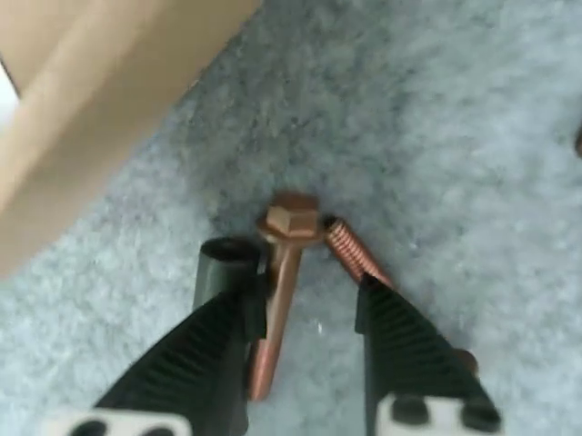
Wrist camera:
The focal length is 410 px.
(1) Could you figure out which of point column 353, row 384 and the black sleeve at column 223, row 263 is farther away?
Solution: Point column 353, row 384, by depth.
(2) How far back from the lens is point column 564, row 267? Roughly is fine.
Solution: 134 mm.
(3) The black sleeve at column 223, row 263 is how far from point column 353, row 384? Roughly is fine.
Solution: About 74 mm.
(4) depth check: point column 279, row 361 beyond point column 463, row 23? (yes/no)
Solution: Yes.
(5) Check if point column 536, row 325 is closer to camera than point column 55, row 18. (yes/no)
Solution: No.
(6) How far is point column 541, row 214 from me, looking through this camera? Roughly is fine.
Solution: Its depth is about 128 mm.
